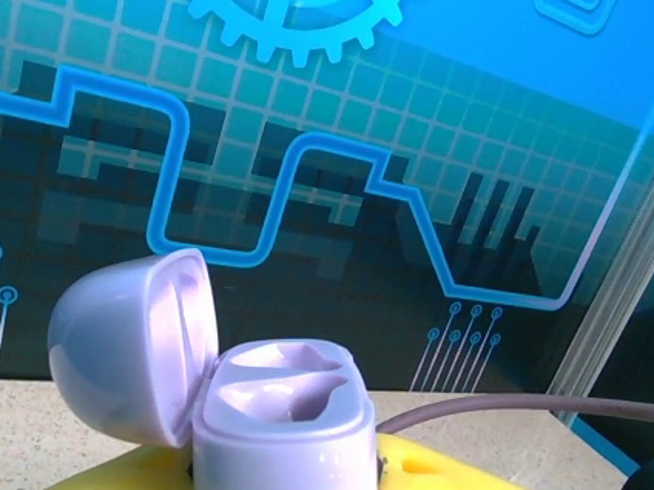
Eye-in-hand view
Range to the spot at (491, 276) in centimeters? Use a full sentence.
The range from the camera to the spot at (491, 276) is 78.5 centimetres.
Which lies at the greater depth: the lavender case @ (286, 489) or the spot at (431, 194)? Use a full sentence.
Of the lavender case @ (286, 489) and the spot at (431, 194), the more distant from the viewpoint is the spot at (431, 194).
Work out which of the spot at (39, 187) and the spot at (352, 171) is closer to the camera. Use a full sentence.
Of the spot at (352, 171) and the spot at (39, 187), the one nearer the lens is the spot at (39, 187).
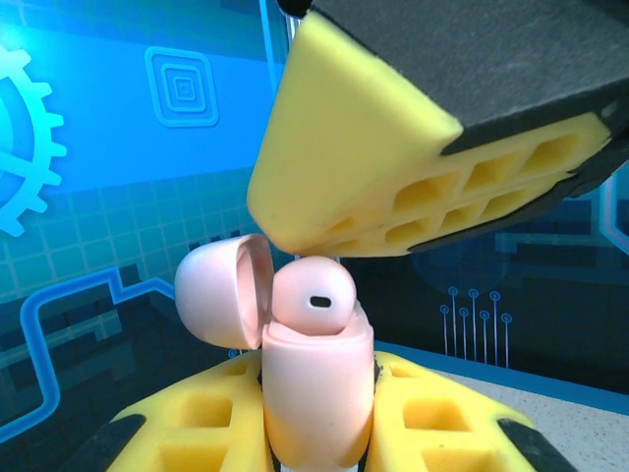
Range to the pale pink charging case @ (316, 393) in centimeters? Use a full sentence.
The range from the camera to the pale pink charging case @ (316, 393) is 6.7 centimetres.
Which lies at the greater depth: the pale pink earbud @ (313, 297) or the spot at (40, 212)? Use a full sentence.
Of the pale pink earbud @ (313, 297) and the spot at (40, 212), the more distant from the viewpoint is the spot at (40, 212).
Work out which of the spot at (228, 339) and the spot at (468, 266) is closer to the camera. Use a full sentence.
Of the spot at (468, 266) and the spot at (228, 339), the one nearer the lens is the spot at (228, 339).
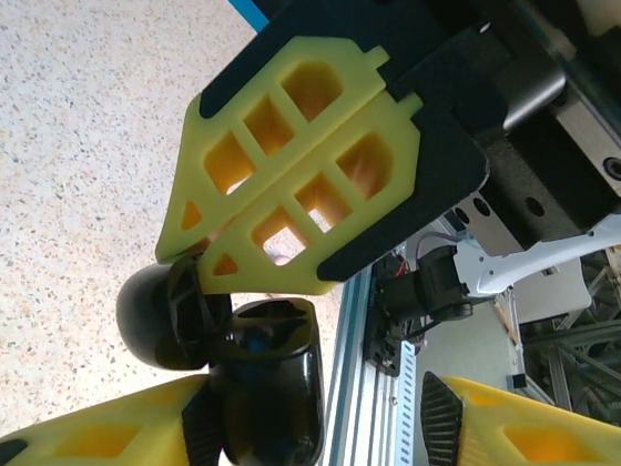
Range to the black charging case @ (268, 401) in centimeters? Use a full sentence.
The range from the camera to the black charging case @ (268, 401) is 7.5 centimetres.
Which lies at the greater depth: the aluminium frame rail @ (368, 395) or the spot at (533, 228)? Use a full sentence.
Of the aluminium frame rail @ (368, 395) and the spot at (533, 228), the more distant from the viewpoint is the aluminium frame rail @ (368, 395).
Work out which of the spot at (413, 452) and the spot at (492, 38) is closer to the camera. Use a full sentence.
Of the spot at (492, 38) and the spot at (413, 452), the one nearer the lens is the spot at (492, 38).
